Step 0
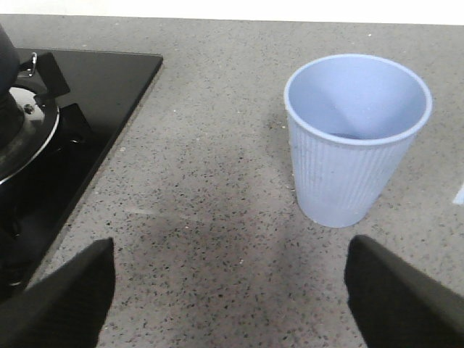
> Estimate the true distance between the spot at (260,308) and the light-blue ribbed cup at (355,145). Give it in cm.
12.7 cm
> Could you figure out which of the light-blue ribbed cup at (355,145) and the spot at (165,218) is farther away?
the spot at (165,218)
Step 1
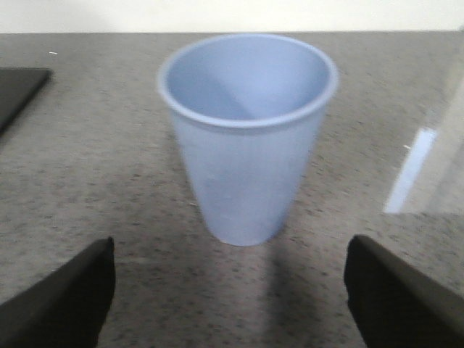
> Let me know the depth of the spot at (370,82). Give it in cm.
35.7 cm
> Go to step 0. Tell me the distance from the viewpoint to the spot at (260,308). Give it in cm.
23.8 cm
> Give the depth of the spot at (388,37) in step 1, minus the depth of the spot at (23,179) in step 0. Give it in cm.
10.0 cm
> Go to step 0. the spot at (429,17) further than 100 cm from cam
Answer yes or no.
no
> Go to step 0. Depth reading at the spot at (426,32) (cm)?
43.6 cm
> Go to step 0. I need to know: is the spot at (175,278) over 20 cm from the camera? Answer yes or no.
yes
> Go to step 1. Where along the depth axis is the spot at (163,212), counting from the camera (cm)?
24.4 cm
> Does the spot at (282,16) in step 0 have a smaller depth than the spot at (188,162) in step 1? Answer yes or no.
no
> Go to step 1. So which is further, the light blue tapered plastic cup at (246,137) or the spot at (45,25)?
the spot at (45,25)
